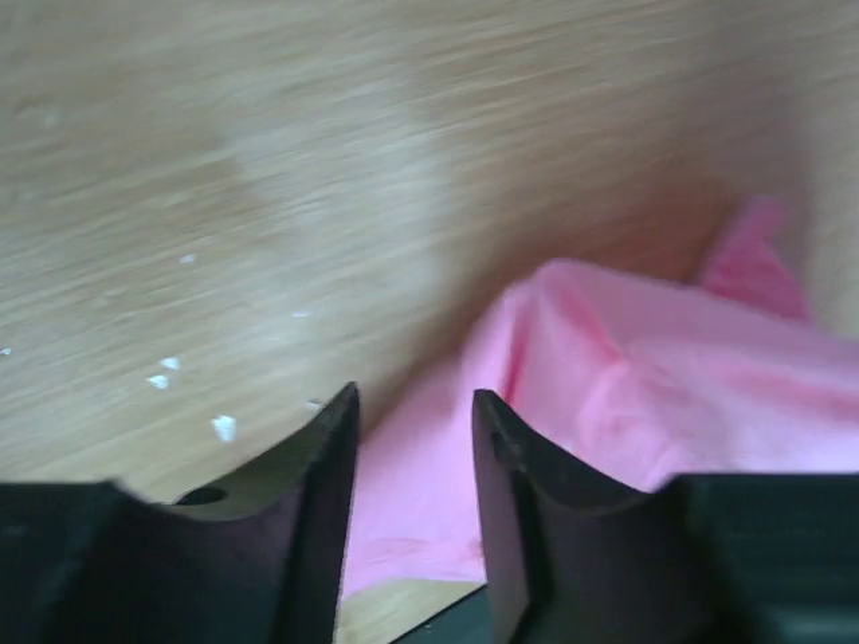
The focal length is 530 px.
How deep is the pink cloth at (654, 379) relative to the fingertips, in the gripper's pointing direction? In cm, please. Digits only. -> 7.3
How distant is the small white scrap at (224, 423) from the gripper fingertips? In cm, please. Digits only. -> 16.5
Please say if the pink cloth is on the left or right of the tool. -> right
